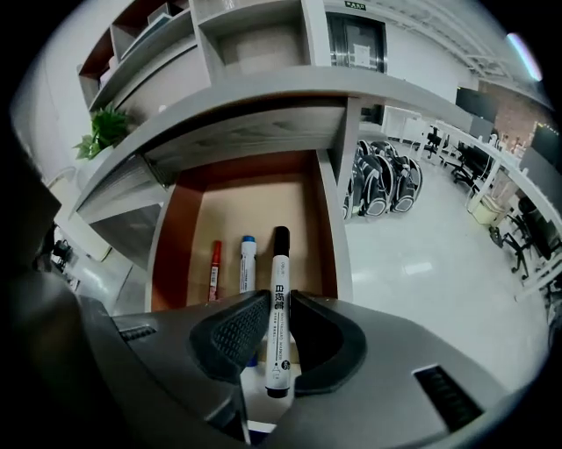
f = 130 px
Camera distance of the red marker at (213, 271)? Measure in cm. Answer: 14.5
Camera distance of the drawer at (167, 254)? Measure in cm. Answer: 12.4
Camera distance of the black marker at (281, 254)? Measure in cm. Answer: 12.7
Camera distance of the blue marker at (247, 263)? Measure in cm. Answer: 13.9
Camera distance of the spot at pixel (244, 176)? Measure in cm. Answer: 19.6
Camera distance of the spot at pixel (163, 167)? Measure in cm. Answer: 12.7
